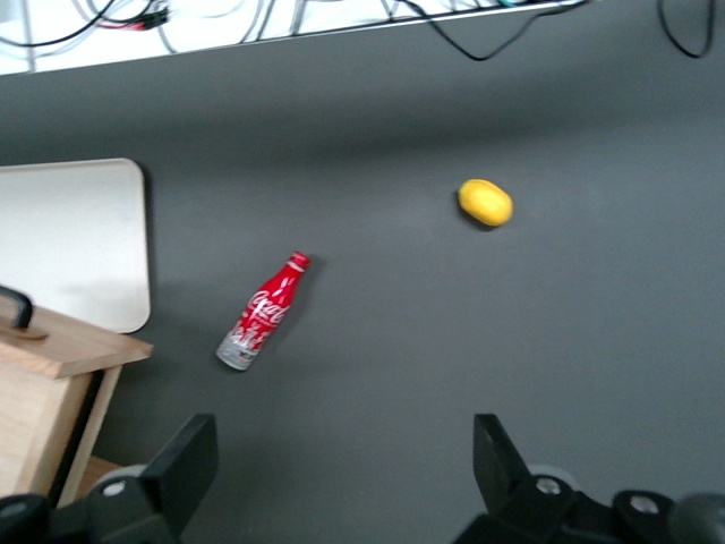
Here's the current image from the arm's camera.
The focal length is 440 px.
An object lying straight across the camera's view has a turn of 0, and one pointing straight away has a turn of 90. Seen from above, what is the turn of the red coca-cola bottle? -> ~55°
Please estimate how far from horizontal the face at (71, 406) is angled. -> ~77°
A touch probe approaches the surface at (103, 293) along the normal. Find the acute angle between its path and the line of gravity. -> ~0°
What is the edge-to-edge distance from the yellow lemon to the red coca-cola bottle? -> ~0.24 m
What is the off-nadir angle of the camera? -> ~2°
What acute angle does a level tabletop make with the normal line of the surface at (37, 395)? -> ~80°
